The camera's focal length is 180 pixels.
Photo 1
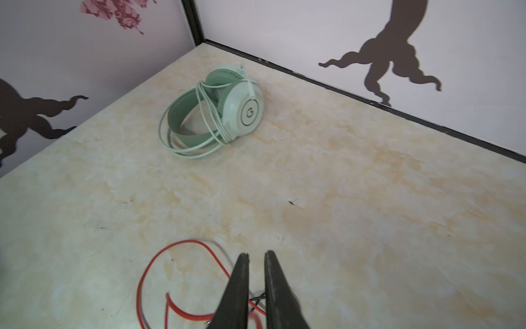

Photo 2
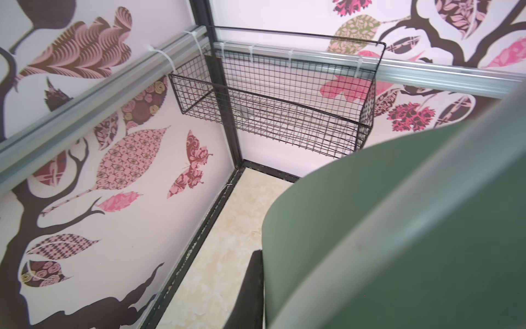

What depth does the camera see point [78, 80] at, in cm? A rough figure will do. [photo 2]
25
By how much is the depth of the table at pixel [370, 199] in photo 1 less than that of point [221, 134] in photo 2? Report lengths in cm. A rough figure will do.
32
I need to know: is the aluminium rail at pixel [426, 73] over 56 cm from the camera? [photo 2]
no
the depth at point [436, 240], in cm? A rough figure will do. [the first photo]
27
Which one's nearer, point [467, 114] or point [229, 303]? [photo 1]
point [229, 303]
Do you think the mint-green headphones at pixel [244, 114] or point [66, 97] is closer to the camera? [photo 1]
mint-green headphones at pixel [244, 114]
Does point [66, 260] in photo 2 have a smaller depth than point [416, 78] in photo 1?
yes
